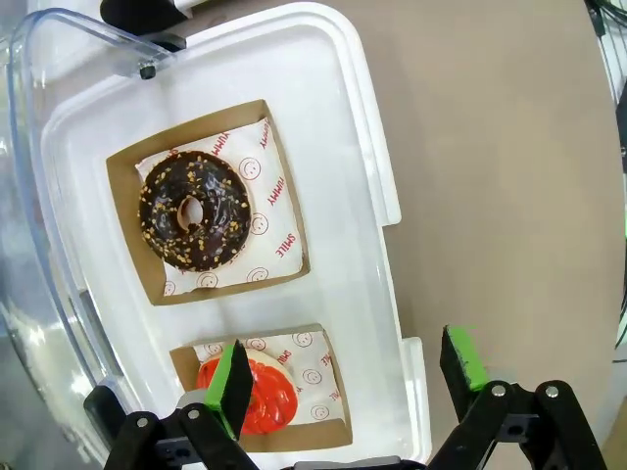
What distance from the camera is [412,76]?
0.254 meters

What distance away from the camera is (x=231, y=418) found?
107 mm

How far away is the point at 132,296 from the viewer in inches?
12.29

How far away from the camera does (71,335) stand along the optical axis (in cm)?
30.3

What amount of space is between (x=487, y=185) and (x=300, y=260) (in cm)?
16.8

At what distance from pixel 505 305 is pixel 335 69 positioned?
0.827ft

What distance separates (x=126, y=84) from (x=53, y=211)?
0.494 feet

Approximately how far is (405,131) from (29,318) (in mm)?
480

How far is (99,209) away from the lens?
0.295 meters

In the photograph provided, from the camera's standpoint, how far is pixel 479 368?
0.101 metres

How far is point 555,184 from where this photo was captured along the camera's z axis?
26.3 centimetres

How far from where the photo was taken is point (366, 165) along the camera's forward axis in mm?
250

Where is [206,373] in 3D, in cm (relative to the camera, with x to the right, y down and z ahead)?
(-9.5, 11.9, 29.2)

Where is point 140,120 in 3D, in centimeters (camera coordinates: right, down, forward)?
(-15.0, -10.3, 27.2)

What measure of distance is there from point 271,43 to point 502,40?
194 mm

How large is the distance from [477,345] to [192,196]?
11.20 inches

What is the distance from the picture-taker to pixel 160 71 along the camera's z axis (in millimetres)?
250

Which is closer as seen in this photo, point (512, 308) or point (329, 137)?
point (329, 137)

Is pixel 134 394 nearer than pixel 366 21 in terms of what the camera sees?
No

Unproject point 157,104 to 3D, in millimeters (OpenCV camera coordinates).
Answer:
(-132, -115, 267)
